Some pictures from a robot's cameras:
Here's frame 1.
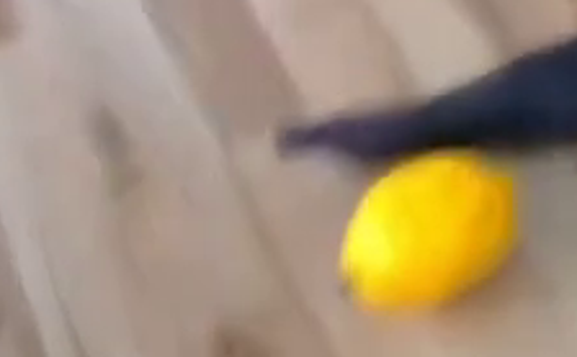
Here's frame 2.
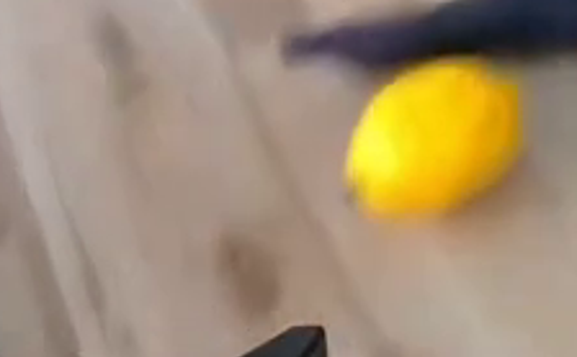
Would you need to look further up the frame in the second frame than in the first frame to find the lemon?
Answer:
yes
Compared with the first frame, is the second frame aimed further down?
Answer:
yes
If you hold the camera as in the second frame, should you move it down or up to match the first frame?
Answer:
up
